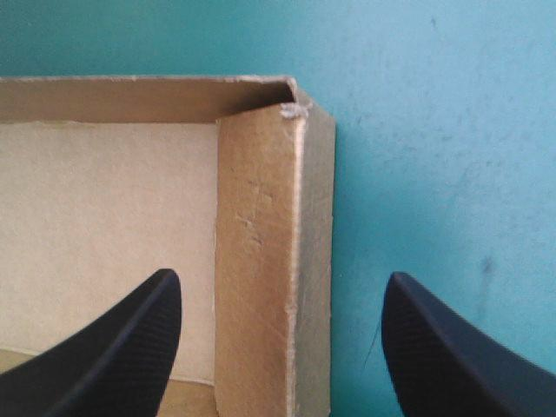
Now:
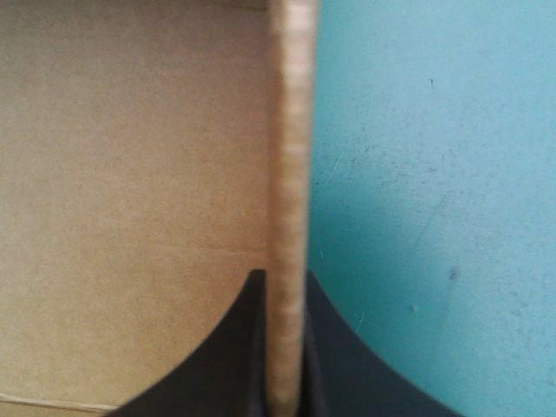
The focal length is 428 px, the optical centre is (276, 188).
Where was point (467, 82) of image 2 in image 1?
[483, 13]
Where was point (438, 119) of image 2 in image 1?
[448, 69]
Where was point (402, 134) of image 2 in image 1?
[402, 94]
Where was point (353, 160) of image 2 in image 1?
[342, 137]
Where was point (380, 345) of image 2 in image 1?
hidden
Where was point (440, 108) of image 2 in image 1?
[449, 53]
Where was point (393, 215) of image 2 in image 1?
[403, 203]
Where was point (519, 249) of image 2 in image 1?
out of view
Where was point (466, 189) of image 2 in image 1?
[493, 159]
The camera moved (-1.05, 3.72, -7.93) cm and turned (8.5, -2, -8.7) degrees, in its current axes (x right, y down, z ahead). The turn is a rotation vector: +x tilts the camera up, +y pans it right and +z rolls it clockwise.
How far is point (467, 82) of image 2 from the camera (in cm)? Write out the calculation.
In image 1: (483, 13)
Lens distortion: small
With the camera's turn undone = (483, 13) rotated by (-8.5, 2, 8.7) degrees = (511, 114)
Parallax in x = 511 − 467 = 44 px
Pixels from centre = 511 − 276 = 235 px
Depth = (focal length × move right − pixels from centre × move ahead) / parallax = (428 × (-1.05) − 235 × (-7.93)) / 44 = (-449.4 − (-1863.55)) / 44 = 1414.15 / 44 = 32.1 cm
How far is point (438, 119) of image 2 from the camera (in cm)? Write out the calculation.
In image 1: (448, 69)
Lens distortion: small
With the camera's turn undone = (448, 69) rotated by (-8.5, 2, 8.7) degrees = (472, 162)
Parallax in y = 162 − 119 = 43 px
Pixels from centre = 162 − 188 = -26 px
Depth = (focal length × move down − pixels from centre × move ahead) / parallax = (428 × 3.72 − (-26) × (-7.93)) / 43 = (1592.16 − 206.18) / 43 = 1385.98 / 43 = 32.2 cm
